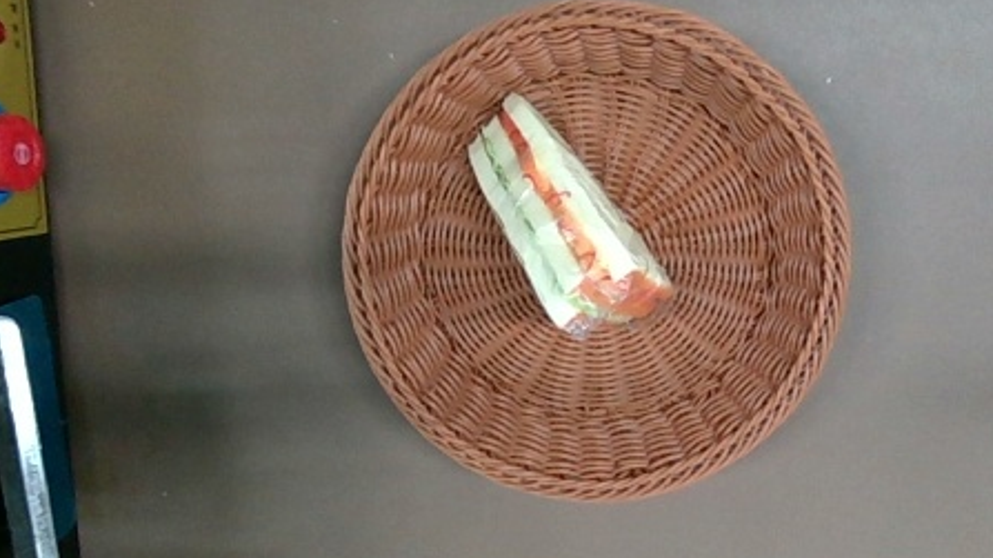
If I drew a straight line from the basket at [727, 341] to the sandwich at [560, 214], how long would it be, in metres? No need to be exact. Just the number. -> 0.16
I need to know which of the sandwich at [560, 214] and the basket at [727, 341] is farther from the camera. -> basket
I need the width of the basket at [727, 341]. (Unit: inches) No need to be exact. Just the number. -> 11
